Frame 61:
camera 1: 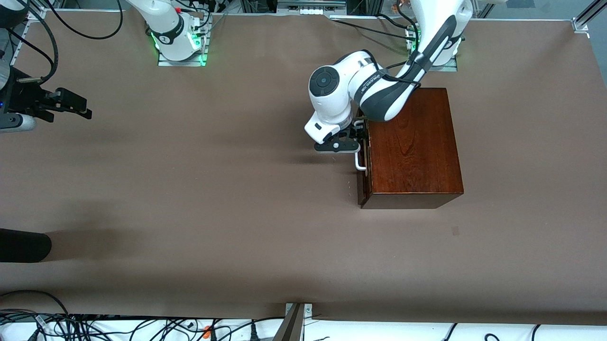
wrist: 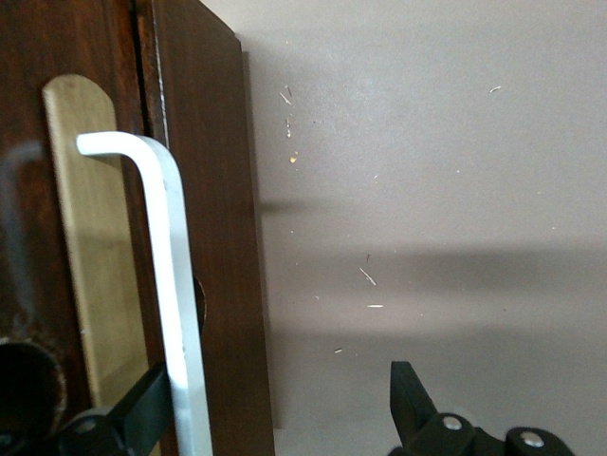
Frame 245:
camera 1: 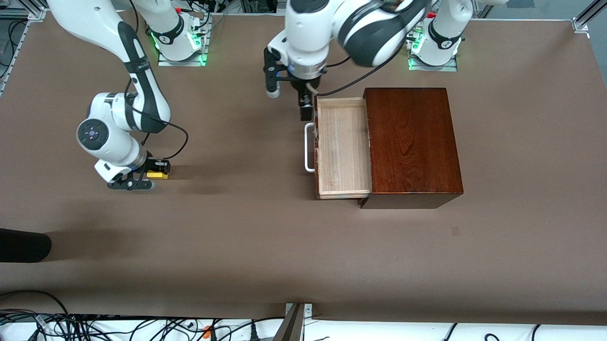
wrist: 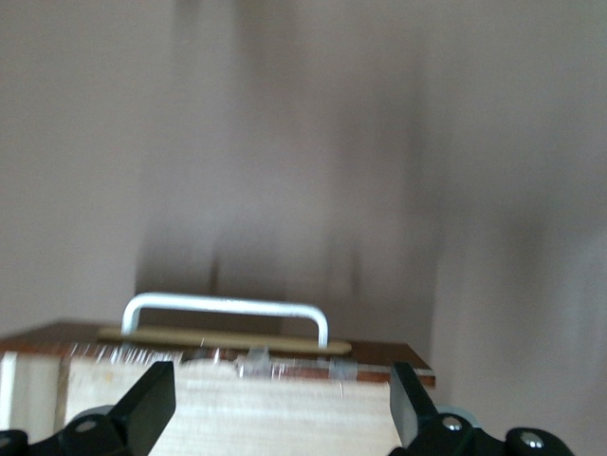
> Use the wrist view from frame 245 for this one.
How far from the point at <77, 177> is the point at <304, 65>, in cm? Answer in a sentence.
In the real scene, the point at <304, 65> and the point at <77, 177> are separated by 30.5 cm, point to point.
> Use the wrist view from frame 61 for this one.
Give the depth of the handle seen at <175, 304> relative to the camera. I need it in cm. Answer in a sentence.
Relative to the camera, the handle seen at <175, 304> sits at a depth of 12.7 cm.
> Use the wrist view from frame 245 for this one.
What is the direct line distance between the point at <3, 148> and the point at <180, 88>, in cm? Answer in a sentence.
Taking depth into account, the point at <3, 148> and the point at <180, 88> are 22.8 cm apart.
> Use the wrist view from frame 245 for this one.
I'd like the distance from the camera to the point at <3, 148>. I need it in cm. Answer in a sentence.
From the lens, the point at <3, 148> is about 44.1 cm away.
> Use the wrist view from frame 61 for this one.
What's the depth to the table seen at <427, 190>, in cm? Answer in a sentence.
The z-distance from the camera to the table seen at <427, 190> is 25.3 cm.
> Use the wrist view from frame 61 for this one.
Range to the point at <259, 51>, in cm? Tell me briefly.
The point at <259, 51> is at a depth of 26.4 cm.
